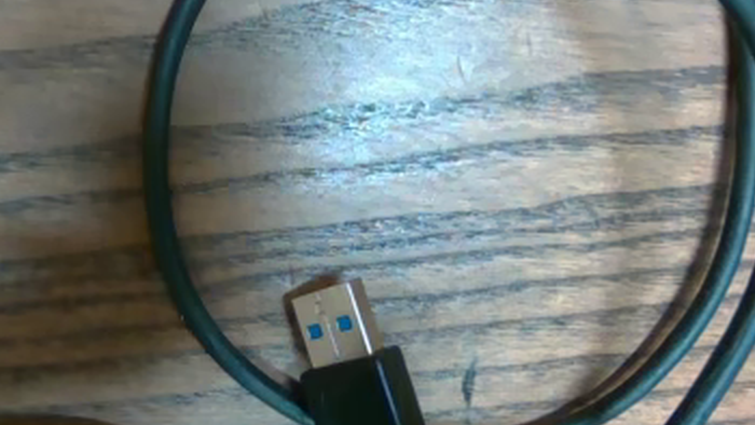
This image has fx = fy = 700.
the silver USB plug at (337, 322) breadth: 12 mm
